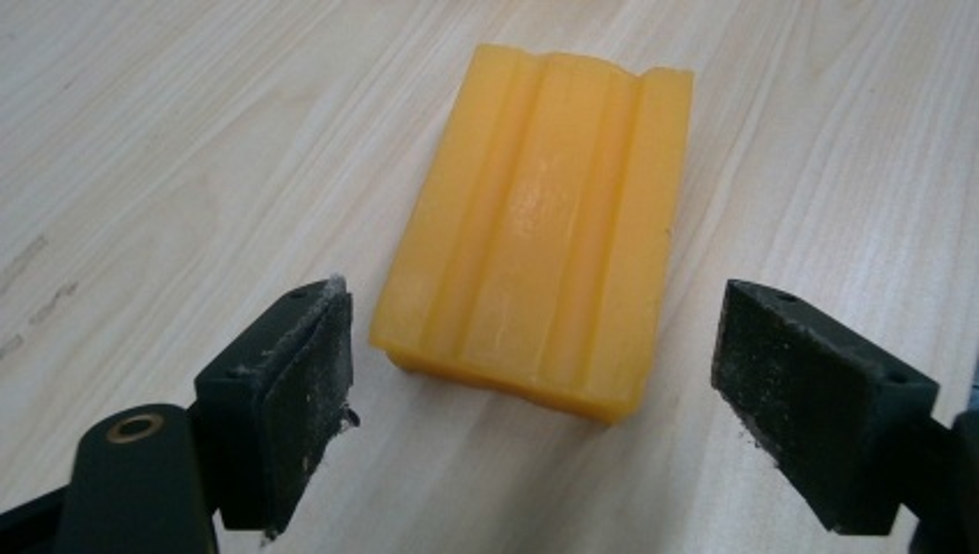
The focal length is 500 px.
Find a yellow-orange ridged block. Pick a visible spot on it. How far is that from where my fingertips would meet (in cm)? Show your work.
Where the fingertips would meet: at (532, 310), depth ≈ 11.4 cm
Yellow-orange ridged block: at (536, 225), depth ≈ 13.5 cm
Forward = object depth − fingertip depth = 13.5 − 11.4 = 2.1 cm
Right of the fingertips ≈ 0.3 cm
Down from the fingertips ≈ -2.1 cm
Distance = √(forward² + right² + down²) = √(2.1² + 0.3² + (-2.1)²) = 3.0 cm
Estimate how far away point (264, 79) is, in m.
0.210
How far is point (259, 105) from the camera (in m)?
0.204
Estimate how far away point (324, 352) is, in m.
0.082
